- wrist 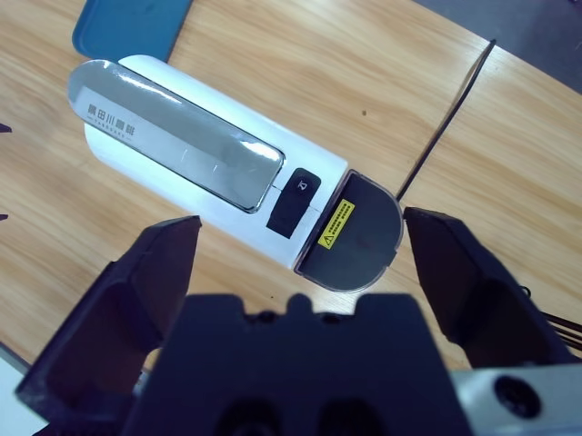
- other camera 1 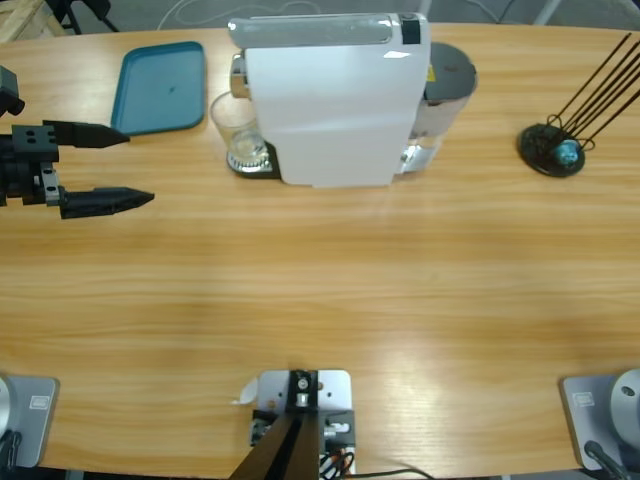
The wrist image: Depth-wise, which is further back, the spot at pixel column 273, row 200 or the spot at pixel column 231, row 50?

spot at pixel column 231, row 50

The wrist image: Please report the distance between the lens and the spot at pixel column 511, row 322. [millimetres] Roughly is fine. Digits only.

67

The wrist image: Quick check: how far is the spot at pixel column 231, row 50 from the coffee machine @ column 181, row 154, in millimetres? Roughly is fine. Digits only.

320

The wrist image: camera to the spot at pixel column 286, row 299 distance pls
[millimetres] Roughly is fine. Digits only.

407

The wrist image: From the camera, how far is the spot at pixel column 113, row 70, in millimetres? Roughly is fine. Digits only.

195

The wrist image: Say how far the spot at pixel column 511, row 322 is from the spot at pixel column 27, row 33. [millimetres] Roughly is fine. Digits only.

737

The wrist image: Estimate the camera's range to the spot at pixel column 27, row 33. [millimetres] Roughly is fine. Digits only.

435

